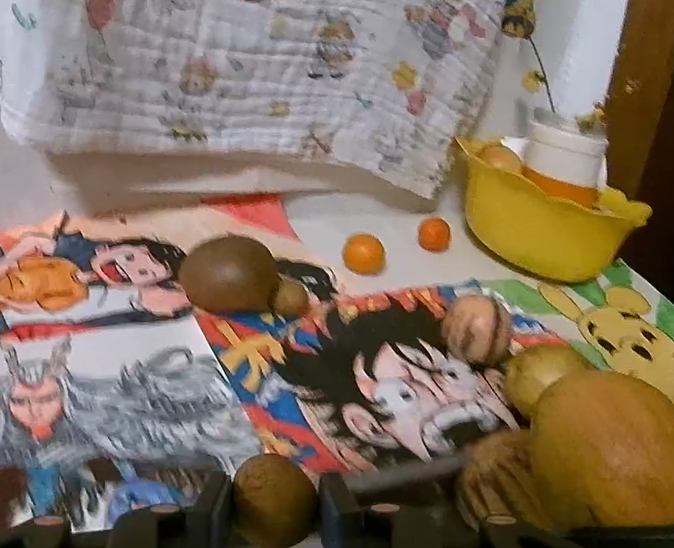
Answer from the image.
* **depth gap the yellow bowl at x=544, y=230 vs the large dark brown fruit at x=228, y=273 (centimeters):** 14.3
* **the striped round fruit at x=474, y=330 observed depth (centimeters):** 35.5
* **the white printed cloth at x=198, y=2 camera range (centimeters):** 36.7
* **greater camera distance (point x=456, y=207, the small brown fruit at x=275, y=499):** point x=456, y=207
